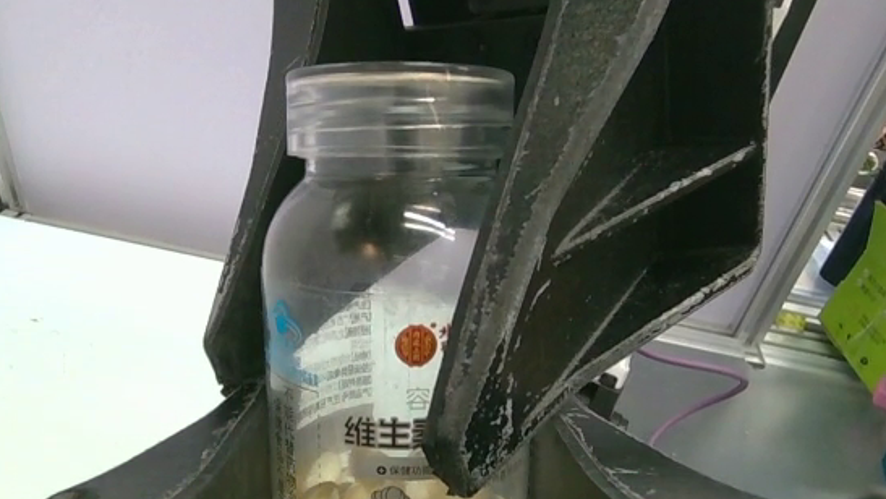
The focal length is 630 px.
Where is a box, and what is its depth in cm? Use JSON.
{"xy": [872, 319], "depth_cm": 73.2}
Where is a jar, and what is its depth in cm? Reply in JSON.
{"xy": [400, 141], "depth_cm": 10.6}
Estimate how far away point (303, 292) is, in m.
0.109
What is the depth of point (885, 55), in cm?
59.7
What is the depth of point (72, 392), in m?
0.597
